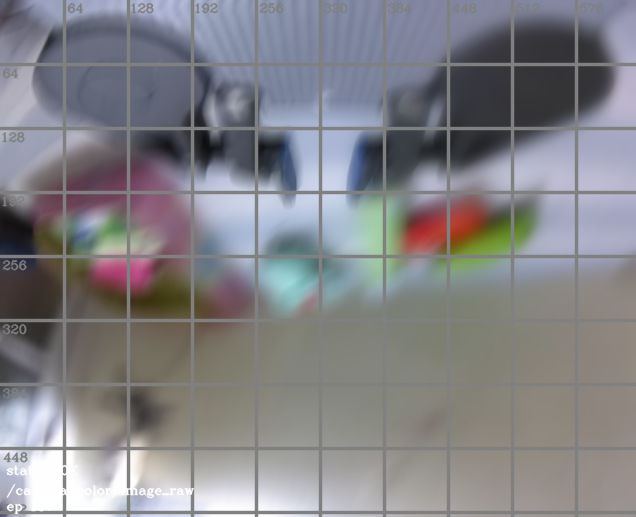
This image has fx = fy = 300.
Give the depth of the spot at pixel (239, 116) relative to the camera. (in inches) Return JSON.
{"value_in": 2.6}
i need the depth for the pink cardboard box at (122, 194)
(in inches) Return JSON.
{"value_in": 9.3}
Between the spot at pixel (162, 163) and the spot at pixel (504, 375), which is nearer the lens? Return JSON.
{"value": "spot at pixel (162, 163)"}
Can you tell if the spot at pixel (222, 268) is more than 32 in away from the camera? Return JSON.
{"value": false}
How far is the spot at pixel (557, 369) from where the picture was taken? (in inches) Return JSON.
{"value_in": 11.4}
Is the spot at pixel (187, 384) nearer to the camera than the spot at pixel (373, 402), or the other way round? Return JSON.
{"value": "spot at pixel (373, 402)"}
